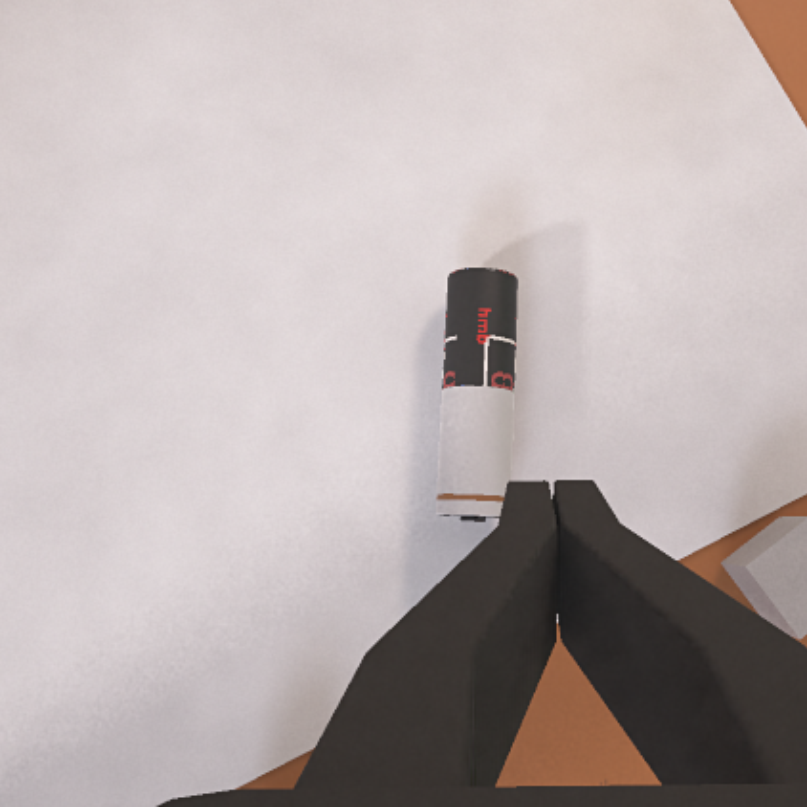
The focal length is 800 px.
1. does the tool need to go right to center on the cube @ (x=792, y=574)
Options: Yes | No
Yes
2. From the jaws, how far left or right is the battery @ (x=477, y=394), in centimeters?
Left 1.6 centimeters
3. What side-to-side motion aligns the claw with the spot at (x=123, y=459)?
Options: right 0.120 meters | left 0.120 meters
left 0.120 meters
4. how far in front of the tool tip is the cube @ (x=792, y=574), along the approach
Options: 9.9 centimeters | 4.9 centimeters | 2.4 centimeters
4.9 centimeters
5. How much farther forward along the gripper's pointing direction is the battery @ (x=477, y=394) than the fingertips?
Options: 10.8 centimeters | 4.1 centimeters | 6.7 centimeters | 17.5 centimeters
6.7 centimeters
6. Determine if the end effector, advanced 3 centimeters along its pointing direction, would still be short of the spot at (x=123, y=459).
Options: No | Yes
Yes
